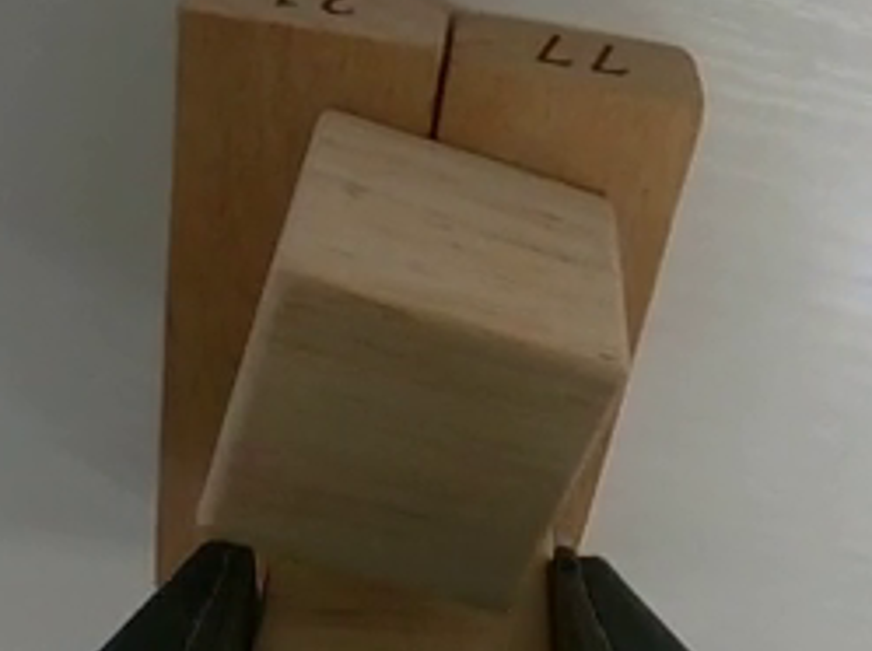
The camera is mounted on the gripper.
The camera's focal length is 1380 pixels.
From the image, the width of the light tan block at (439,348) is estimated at 1 inch.
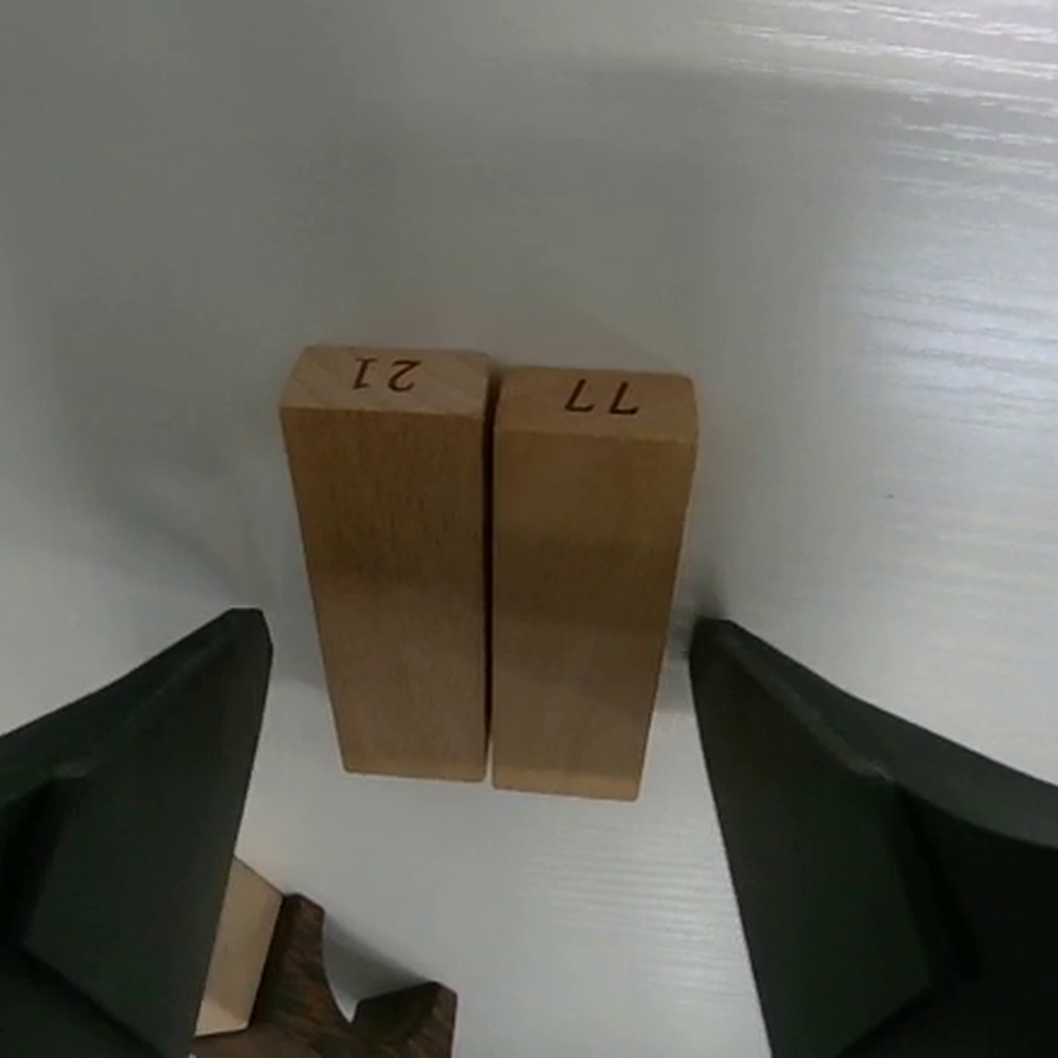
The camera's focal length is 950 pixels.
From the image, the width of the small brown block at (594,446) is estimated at 1 inch.
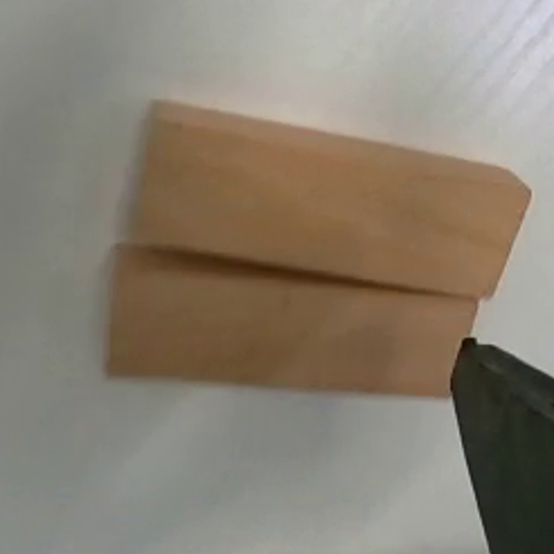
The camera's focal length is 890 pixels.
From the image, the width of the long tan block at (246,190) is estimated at 1 inch.
